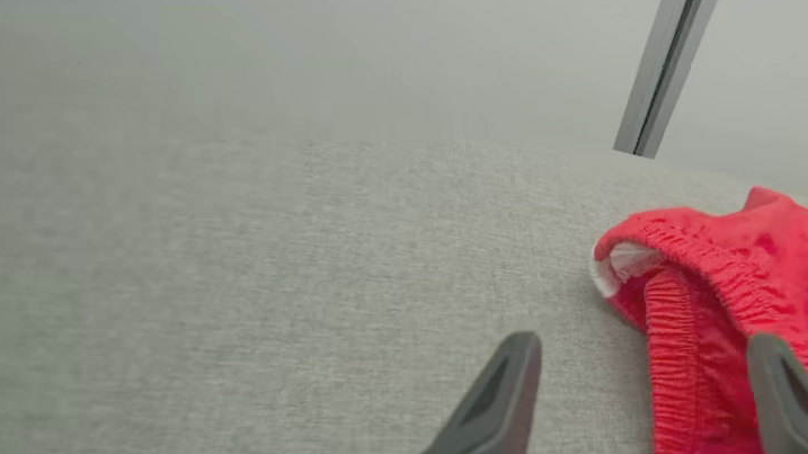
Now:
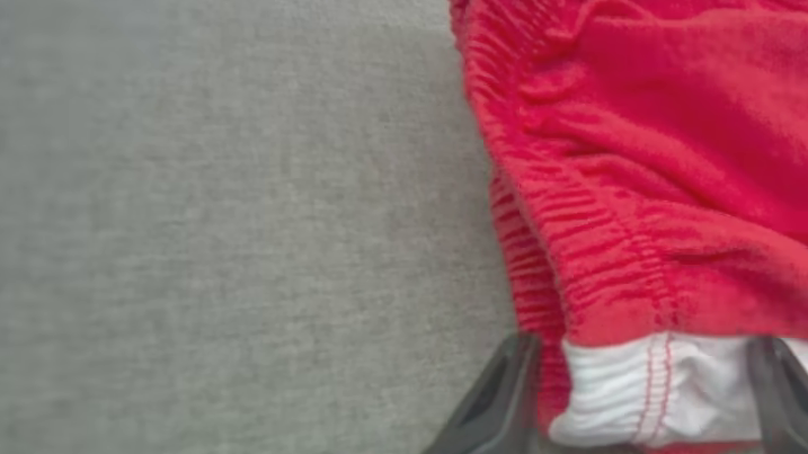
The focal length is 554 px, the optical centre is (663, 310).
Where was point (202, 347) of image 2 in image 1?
[403, 372]
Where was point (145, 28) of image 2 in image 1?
[385, 206]
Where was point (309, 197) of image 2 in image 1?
[462, 306]
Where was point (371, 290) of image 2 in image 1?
[488, 357]
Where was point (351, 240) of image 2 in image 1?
[481, 330]
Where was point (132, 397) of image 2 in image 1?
[369, 389]
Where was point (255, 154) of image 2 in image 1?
[437, 280]
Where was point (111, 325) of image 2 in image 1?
[362, 355]
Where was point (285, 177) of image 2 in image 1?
[451, 294]
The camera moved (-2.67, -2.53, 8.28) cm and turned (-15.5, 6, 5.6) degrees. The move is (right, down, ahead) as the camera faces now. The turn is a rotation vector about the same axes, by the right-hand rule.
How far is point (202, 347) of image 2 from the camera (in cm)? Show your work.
Same point in image 1: (403, 372)
Lens distortion: too large to triangulate
Depth by eye ~ 9.4 cm
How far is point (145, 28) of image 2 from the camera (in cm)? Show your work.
Same point in image 1: (385, 206)
Lens distortion: too large to triangulate
Depth by eye ~ 13.6 cm
